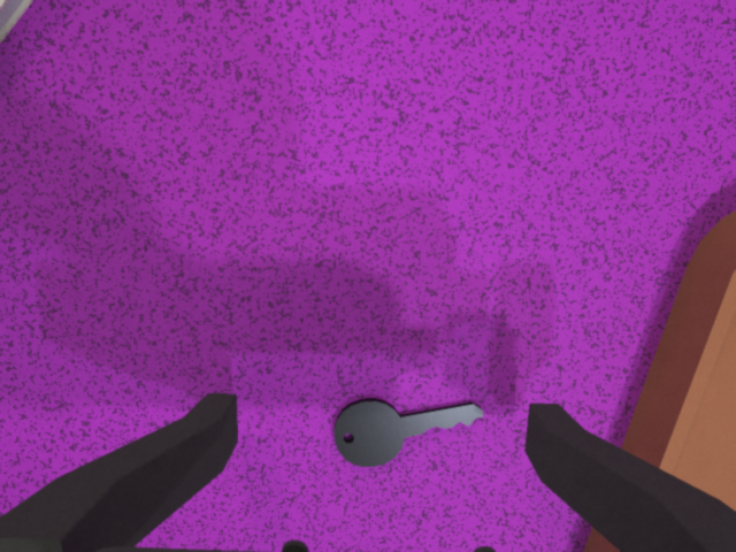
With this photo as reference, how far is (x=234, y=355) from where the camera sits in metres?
0.178

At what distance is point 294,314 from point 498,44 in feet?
0.379

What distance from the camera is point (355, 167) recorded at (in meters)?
0.168

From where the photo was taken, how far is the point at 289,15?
16.0cm

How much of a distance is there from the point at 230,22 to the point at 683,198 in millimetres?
167

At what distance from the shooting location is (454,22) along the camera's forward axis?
0.162 meters

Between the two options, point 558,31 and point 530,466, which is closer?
point 558,31

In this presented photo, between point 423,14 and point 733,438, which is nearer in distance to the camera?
point 423,14

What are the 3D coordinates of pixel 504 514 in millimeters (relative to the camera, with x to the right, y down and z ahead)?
(53, 94, 192)

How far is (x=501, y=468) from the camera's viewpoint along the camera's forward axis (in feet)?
0.620

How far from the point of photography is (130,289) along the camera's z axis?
0.568 ft

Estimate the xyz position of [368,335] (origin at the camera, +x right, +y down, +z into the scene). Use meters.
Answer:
(0.000, 0.022, 0.178)

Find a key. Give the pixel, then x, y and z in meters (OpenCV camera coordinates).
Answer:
(390,428), at (0.008, 0.056, 0.181)

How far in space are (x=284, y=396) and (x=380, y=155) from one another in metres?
0.093

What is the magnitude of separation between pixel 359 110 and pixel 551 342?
4.25 inches

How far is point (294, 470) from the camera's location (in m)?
0.186

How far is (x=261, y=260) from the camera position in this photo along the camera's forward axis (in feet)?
0.567
